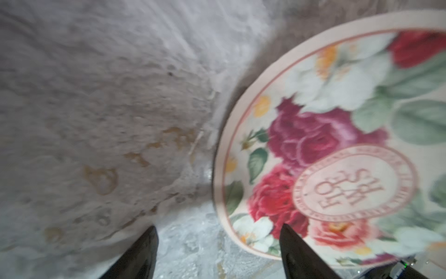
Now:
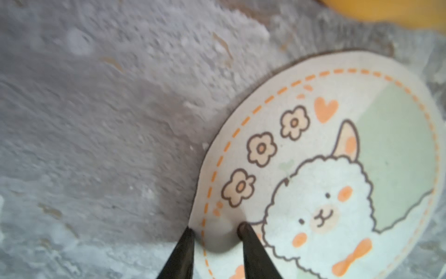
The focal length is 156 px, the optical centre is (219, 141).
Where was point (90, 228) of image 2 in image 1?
out of view
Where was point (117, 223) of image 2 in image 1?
out of view
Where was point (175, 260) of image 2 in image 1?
on the gripper
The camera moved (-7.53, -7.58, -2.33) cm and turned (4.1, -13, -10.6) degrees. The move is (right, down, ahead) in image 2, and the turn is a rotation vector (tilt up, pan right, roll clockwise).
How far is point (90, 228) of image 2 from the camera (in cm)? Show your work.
In image 1: out of view, so can't triangulate
Depth ≈ 8.6 cm
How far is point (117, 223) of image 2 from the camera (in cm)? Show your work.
In image 1: out of view, so can't triangulate
Depth ≈ 8.7 cm
